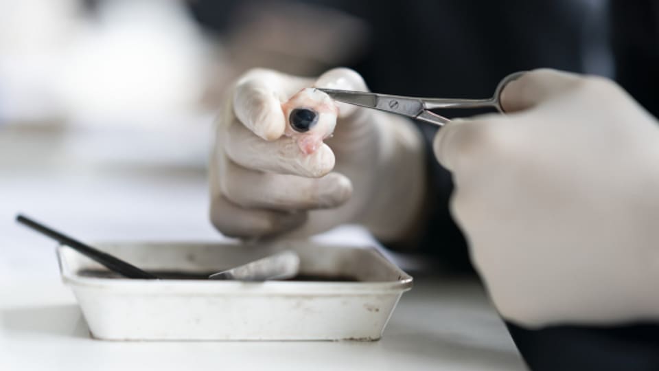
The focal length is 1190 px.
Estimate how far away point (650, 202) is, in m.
0.509
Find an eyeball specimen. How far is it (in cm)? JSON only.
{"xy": [309, 118], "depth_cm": 61.8}
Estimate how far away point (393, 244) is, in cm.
99.9
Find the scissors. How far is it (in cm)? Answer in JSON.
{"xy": [417, 104], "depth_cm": 62.0}
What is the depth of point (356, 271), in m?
0.686
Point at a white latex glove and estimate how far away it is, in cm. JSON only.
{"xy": [309, 180], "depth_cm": 71.5}
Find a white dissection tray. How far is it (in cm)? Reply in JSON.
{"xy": [236, 304], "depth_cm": 59.1}
